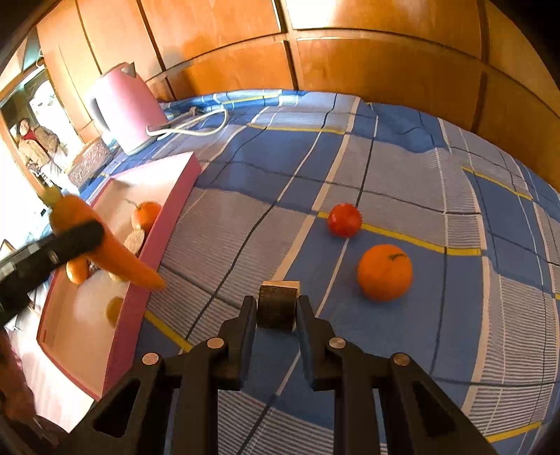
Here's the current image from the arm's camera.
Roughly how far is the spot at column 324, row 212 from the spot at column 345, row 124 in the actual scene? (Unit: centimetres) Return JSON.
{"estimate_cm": 17.8}

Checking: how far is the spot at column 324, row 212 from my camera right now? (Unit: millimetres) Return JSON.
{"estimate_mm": 198}

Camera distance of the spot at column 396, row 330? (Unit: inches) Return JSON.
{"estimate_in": 4.8}

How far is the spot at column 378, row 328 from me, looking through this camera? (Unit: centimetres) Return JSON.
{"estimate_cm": 12.7}

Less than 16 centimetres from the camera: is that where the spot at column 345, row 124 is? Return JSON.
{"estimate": false}

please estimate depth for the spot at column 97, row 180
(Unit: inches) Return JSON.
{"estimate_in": 16.7}

